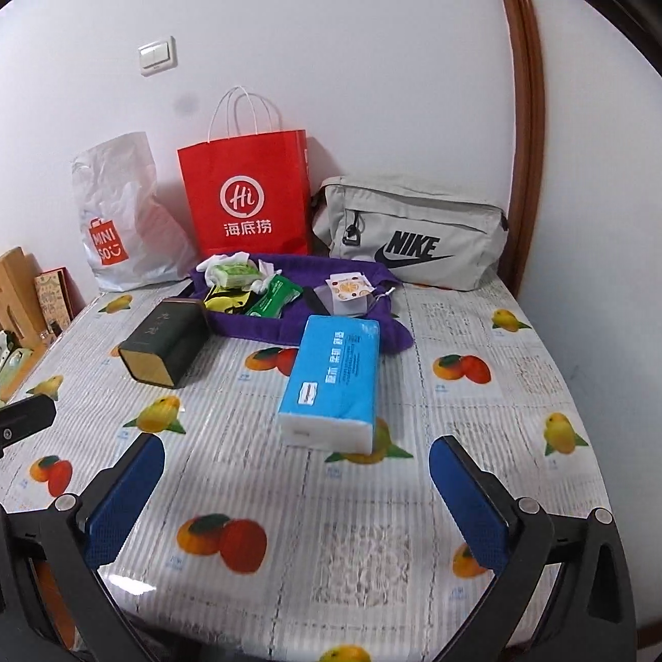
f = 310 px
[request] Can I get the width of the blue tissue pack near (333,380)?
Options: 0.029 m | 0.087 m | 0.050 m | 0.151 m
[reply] 0.087 m
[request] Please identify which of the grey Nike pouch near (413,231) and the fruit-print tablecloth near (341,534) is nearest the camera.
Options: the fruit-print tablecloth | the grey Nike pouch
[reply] the fruit-print tablecloth
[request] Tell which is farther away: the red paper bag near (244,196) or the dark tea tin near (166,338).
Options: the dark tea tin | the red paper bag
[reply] the red paper bag
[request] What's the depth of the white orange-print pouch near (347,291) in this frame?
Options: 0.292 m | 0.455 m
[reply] 0.455 m
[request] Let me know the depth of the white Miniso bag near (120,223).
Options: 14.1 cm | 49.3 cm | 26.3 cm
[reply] 49.3 cm
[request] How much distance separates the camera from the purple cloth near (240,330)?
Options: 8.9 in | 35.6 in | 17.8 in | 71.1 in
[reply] 17.8 in
